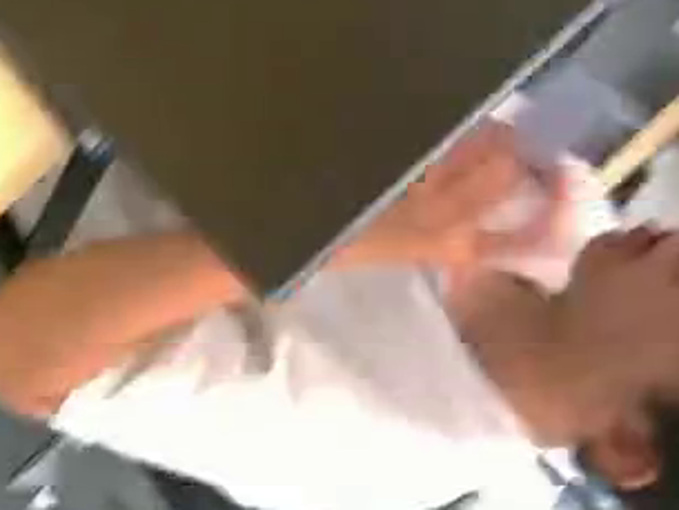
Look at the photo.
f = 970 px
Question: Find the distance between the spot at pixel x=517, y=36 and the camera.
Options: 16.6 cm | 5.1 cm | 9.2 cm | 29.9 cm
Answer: 29.9 cm

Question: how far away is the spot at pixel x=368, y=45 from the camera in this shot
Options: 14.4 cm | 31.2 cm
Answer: 31.2 cm

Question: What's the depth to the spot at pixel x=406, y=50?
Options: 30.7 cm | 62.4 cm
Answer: 30.7 cm

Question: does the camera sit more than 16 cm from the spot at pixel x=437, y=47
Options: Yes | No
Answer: Yes

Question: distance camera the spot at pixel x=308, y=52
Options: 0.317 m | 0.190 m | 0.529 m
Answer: 0.317 m

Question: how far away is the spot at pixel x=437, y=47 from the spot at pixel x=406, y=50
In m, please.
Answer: 0.009 m.

